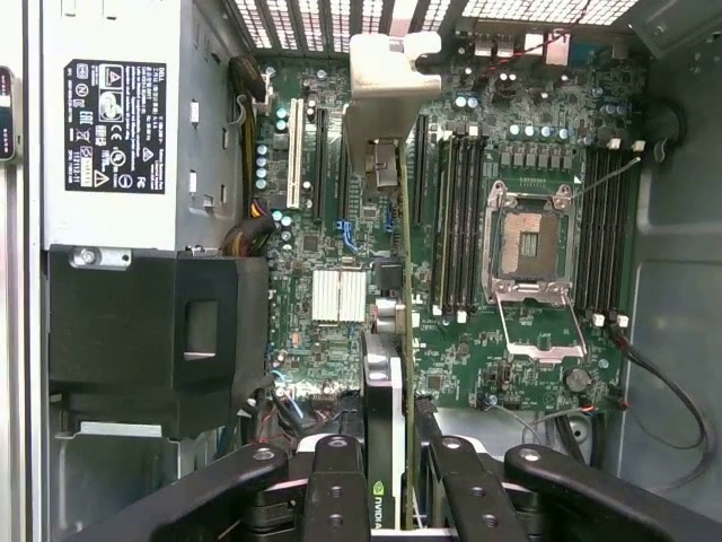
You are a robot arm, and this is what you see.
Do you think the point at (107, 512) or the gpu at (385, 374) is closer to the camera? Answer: the gpu at (385, 374)
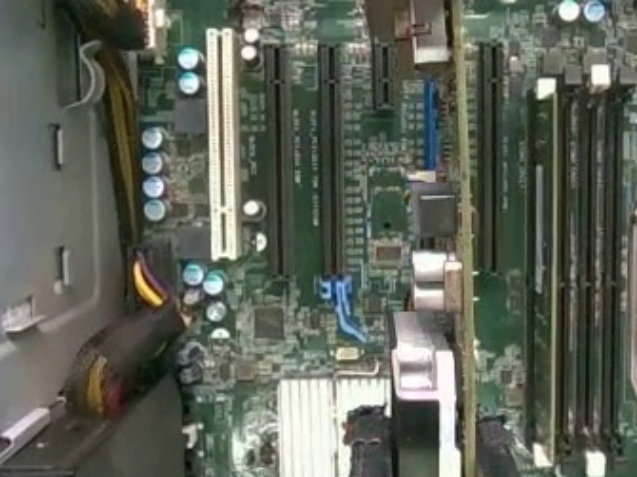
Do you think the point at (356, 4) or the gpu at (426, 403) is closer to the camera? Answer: the gpu at (426, 403)
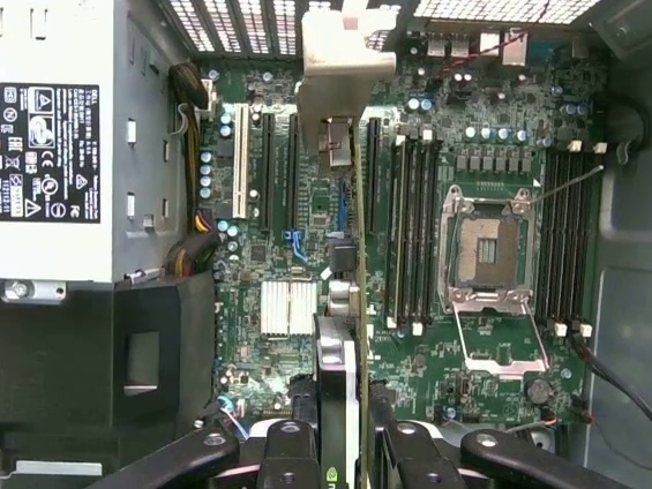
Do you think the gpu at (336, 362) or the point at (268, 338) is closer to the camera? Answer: the gpu at (336, 362)
